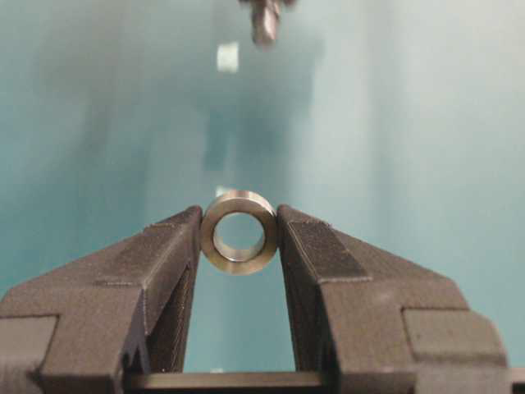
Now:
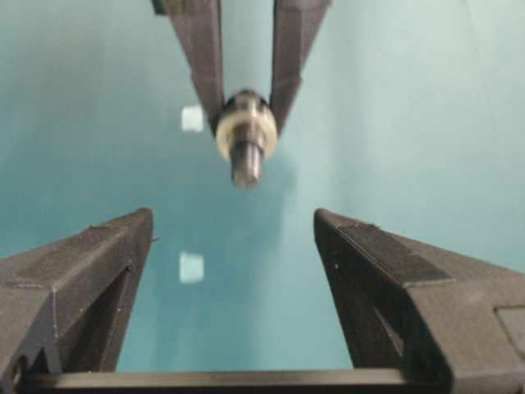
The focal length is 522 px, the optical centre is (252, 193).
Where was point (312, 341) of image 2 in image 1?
hidden
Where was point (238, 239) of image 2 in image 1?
[267, 172]
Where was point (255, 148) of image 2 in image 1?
moved
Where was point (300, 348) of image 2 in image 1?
hidden
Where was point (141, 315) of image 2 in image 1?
hidden
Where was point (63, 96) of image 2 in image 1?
[94, 34]
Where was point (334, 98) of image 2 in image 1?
[364, 40]
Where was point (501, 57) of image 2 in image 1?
out of view
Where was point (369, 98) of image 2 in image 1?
[399, 42]
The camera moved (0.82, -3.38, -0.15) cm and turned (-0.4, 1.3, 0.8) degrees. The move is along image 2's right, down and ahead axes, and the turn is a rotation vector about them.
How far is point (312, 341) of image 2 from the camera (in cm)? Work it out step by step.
Same point in image 1: hidden, so can't triangulate
Estimated depth ≈ 24.2 cm
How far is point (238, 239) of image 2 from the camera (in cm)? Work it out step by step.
Same point in image 1: (267, 172)
Lens distortion: small
Corrected for the turn = (267, 172) rotated by (0.4, -1.3, -0.8) degrees = (255, 168)
Disparity in y = 168 - 239 = -71 px
Pixels from centre = 168 - 193 = -25 px
Depth = (focal length * move down - pixels from centre * move ahead) / disparity = (522 * (-3.38) - (-25) * (-0.15)) / (-71) = (-1764.36 - 3.75) / (-71) = -1768.11 / (-71) = 24.9 cm
